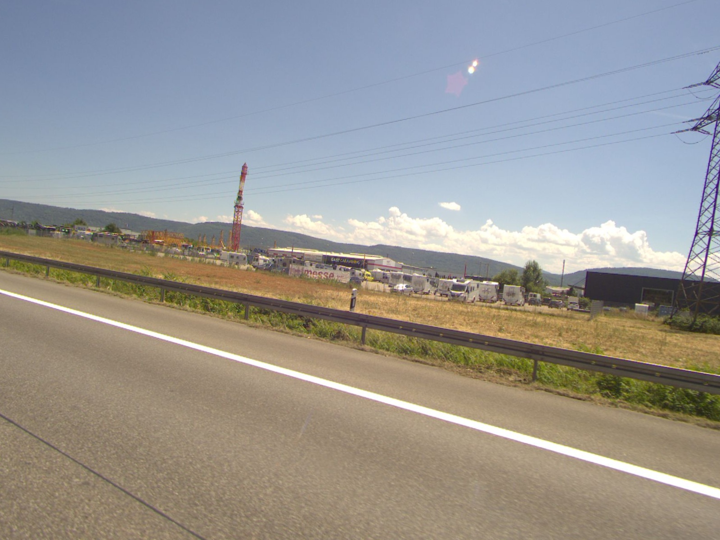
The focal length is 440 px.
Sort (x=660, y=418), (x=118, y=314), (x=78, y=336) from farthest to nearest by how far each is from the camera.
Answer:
(x=118, y=314)
(x=78, y=336)
(x=660, y=418)

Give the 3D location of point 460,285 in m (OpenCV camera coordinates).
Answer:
(12.41, 1.83, 54.57)

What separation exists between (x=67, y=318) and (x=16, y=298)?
3854mm

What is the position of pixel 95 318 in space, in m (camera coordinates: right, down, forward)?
(-6.01, 1.07, 10.10)

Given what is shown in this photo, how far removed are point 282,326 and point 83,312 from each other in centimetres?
474

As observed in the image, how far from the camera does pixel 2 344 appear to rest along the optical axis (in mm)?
6231

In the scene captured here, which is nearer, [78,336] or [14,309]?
[78,336]

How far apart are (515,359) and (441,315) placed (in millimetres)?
13311

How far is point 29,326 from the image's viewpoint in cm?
794

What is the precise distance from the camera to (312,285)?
128 ft

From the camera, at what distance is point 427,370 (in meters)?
8.65

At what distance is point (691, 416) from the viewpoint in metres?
8.57

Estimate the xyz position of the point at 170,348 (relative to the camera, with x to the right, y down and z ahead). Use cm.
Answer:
(-321, 128, 752)

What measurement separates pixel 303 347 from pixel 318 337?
64.0 inches

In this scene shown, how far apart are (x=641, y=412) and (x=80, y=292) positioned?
1618 centimetres

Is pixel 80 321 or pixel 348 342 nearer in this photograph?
pixel 80 321

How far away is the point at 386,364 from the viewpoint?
8.63m

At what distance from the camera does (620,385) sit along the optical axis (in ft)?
32.0

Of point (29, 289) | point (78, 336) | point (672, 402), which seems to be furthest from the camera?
point (29, 289)

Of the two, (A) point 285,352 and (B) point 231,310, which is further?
(B) point 231,310

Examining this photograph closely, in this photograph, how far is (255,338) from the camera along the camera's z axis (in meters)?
9.90

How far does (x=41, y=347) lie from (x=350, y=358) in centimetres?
503

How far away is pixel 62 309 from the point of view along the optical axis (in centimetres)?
1075
